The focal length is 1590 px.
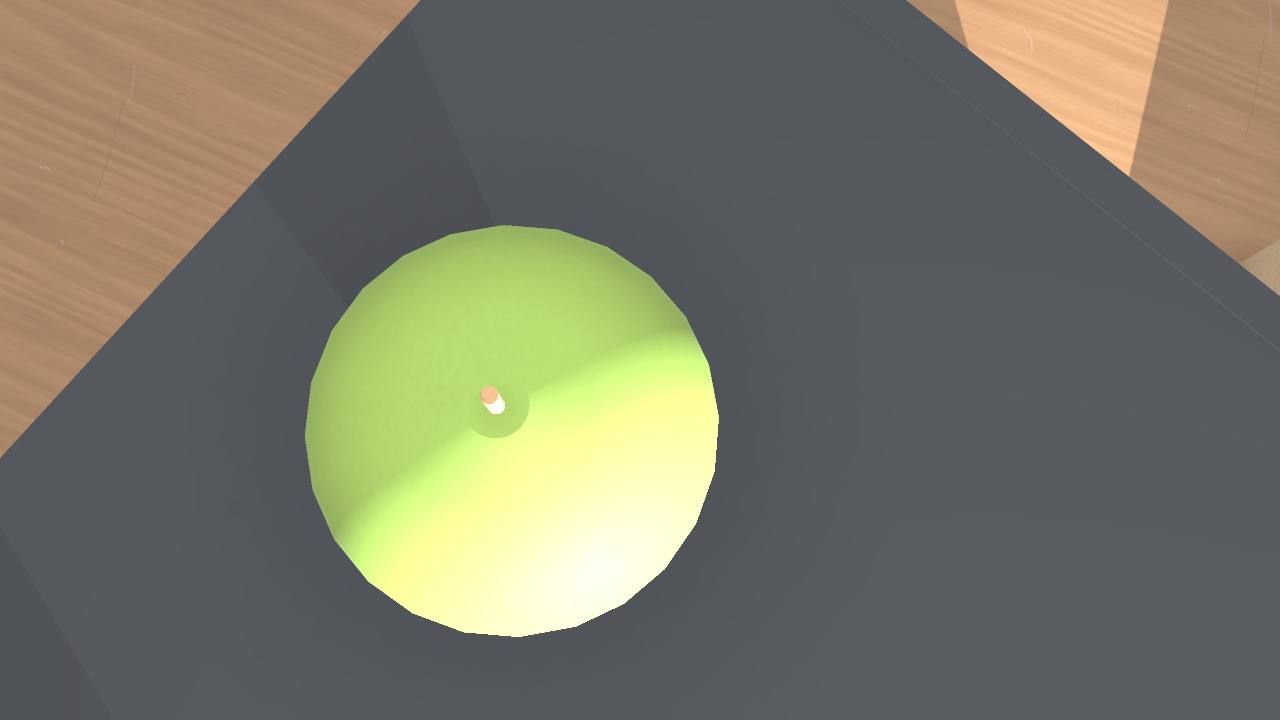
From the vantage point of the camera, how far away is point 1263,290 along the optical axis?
0.284m

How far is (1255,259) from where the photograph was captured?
710mm

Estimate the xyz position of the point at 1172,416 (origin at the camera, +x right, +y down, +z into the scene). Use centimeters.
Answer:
(9.4, 1.0, 28.1)

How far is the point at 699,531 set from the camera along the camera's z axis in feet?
0.911

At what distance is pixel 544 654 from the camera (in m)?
0.275

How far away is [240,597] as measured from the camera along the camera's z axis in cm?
27.6

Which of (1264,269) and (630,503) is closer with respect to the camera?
(630,503)

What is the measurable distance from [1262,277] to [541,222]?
1.642 ft

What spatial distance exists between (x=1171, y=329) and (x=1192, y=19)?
52.5cm

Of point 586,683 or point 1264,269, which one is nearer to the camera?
point 586,683

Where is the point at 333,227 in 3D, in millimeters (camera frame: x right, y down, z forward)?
(-55, -24, 287)

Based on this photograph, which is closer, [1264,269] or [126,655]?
[126,655]

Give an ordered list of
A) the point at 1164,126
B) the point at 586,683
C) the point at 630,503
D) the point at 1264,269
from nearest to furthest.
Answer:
the point at 630,503, the point at 586,683, the point at 1264,269, the point at 1164,126

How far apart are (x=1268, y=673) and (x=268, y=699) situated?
0.566 ft

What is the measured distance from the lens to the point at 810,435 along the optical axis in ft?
0.920

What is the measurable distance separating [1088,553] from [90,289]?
572 millimetres

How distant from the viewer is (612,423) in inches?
8.83

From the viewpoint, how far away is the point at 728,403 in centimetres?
28.1

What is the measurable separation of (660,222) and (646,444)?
7.0 cm

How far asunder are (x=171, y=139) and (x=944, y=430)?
555mm

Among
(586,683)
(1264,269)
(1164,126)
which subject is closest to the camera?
(586,683)

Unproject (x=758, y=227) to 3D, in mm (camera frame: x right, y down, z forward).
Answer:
(21, -24, 286)

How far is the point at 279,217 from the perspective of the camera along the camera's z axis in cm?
28.7
